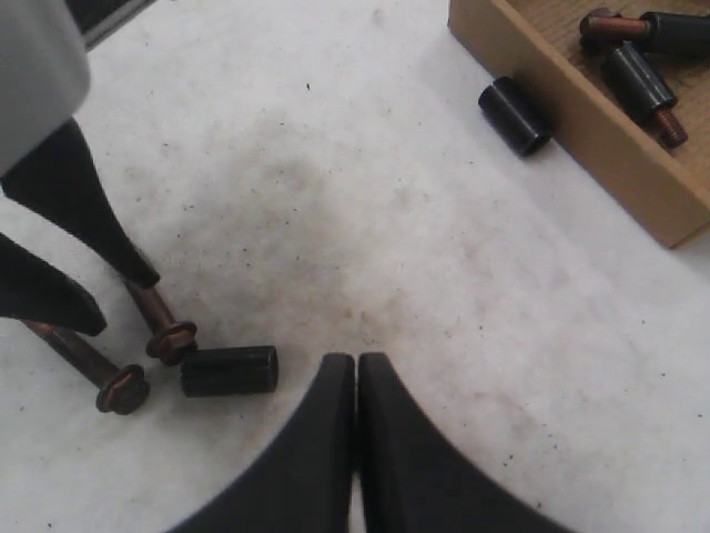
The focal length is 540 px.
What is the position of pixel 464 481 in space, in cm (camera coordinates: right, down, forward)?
(1.4, 3.1, 7.0)

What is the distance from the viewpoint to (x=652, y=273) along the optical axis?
0.23 metres

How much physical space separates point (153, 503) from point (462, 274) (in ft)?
0.49

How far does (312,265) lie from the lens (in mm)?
236

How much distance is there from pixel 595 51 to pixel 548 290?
12.6 cm

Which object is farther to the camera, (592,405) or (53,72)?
(592,405)

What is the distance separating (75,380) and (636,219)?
0.24 metres

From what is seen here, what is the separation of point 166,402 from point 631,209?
8.22 inches

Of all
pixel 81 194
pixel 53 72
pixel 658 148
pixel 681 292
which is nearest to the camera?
pixel 53 72

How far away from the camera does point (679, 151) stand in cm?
24.8

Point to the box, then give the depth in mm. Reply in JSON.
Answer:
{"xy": [577, 150], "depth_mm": 242}

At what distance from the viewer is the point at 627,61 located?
250 mm

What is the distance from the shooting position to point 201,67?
27.7cm

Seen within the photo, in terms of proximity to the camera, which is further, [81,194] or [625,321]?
[625,321]

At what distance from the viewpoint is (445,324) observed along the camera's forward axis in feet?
0.74

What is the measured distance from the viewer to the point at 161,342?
21.1 centimetres

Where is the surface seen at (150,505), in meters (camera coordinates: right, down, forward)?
(-0.076, 0.098, 0.204)

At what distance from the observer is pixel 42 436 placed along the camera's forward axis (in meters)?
0.21
